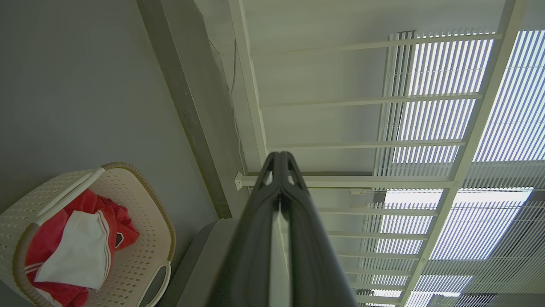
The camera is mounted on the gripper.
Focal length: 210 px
When you look at this picture and think about how far things are from the camera, which would you say is nearer, point 437,79 or the basket @ 140,222?

the basket @ 140,222

If I'm looking through this camera, how far away is point 223,105? Roughly is fine.

95 centimeters

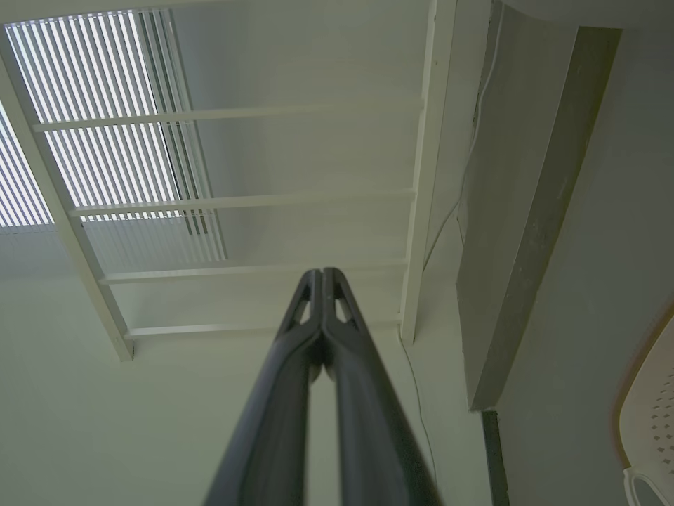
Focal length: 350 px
If I'm looking through this camera, how far away is point 8,453? Roughly is fine.

92 centimeters

